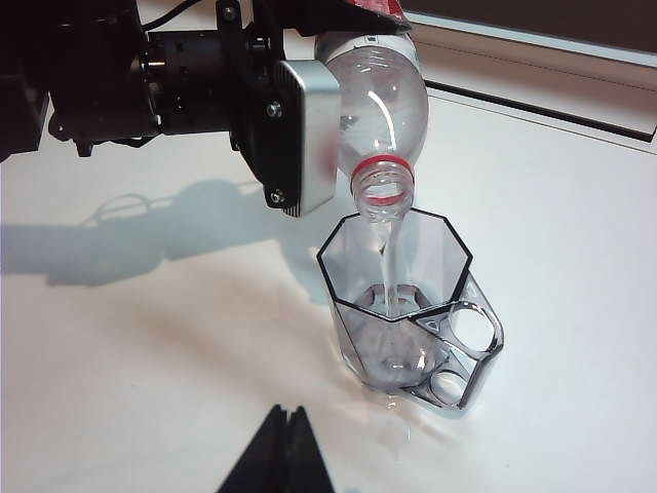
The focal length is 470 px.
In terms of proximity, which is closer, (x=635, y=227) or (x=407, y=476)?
(x=407, y=476)

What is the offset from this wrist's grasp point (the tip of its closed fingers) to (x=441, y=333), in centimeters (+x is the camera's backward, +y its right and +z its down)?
(-12.6, 6.0, 0.5)

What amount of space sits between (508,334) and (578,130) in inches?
10.06

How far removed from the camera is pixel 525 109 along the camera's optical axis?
49.9 centimetres

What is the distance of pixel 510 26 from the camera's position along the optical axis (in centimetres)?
58.6

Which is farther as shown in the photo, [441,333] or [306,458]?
[441,333]

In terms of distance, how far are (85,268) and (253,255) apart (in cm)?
14.5

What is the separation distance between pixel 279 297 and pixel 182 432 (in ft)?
0.378

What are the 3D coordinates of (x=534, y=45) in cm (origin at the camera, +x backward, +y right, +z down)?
(-58.3, 24.8, -24.8)

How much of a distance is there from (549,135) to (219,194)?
0.331 meters

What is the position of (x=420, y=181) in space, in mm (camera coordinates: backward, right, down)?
(-438, 81, -60)

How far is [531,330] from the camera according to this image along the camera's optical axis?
0.326 m

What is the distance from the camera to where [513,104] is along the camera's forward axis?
0.506 metres

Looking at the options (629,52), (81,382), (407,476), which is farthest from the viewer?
(629,52)

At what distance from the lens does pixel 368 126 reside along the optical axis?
0.241 m

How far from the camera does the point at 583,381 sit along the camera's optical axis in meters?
0.298

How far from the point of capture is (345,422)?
294 mm

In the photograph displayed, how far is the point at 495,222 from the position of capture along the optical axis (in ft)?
1.300

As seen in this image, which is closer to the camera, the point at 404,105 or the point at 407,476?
the point at 404,105

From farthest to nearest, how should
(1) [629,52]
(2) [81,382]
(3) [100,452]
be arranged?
(1) [629,52]
(2) [81,382]
(3) [100,452]

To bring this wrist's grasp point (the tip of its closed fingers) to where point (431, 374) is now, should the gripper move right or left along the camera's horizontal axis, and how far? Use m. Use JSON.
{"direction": "right", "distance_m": 0.069}

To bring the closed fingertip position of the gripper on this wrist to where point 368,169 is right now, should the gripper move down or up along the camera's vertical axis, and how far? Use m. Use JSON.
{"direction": "up", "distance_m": 0.074}

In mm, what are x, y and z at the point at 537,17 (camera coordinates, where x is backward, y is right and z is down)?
(-558, 242, -270)

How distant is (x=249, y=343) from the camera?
33.8cm

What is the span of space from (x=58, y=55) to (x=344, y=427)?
26.2 cm

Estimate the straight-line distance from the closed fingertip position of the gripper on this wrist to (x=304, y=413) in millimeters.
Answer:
210

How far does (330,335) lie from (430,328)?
0.124 m
